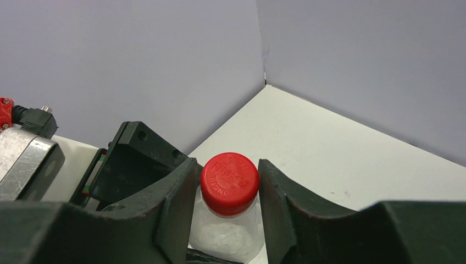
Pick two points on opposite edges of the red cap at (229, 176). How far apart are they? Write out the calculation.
Real span ~ 3.2 cm
Endpoints: (229, 152), (229, 215)
Span in the image = 215 - 152 = 63 px
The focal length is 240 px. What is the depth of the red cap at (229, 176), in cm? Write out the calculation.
Depth = focal length * real span / span in the image = 240 * 3.2 / 63 = 12.2 cm
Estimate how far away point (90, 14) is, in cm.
46.5
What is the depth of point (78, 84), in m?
0.51
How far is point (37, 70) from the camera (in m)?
0.44
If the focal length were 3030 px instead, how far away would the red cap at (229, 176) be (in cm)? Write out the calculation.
Depth = focal length * real span / span in the image = 3030 * 3.2 / 63 = 153.9 cm
